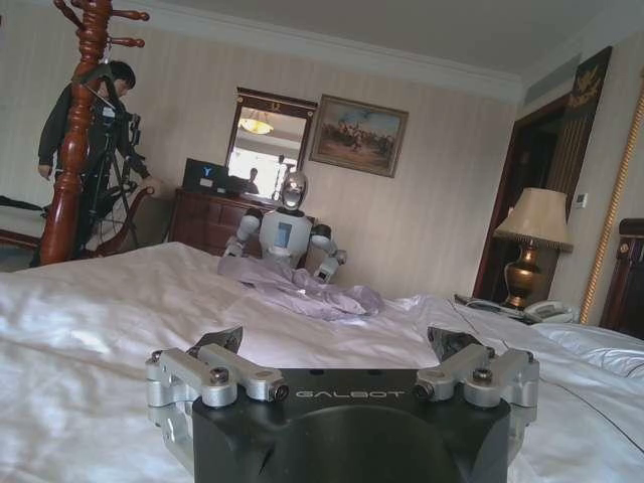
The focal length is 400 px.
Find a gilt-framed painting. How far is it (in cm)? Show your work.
Position in the image: (358, 135)
Edges: (316, 126), (400, 144)
Apparent size = sqrt((400 - 316)**2 + (144 - 126)**2) = 86 px
Physical size ~ 78.5 cm
Depth = focal length * physical size / apparent size = 400 * 78.5 / 86 = 365.1 cm
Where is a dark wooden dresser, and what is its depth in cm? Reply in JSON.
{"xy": [622, 316], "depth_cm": 176.0}
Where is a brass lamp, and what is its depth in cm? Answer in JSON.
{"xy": [535, 223], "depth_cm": 222.2}
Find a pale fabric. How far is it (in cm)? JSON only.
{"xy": [84, 322], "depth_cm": 68.6}
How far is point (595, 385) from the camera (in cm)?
77.8
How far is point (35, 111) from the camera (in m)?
3.682
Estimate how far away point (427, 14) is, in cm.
287.2
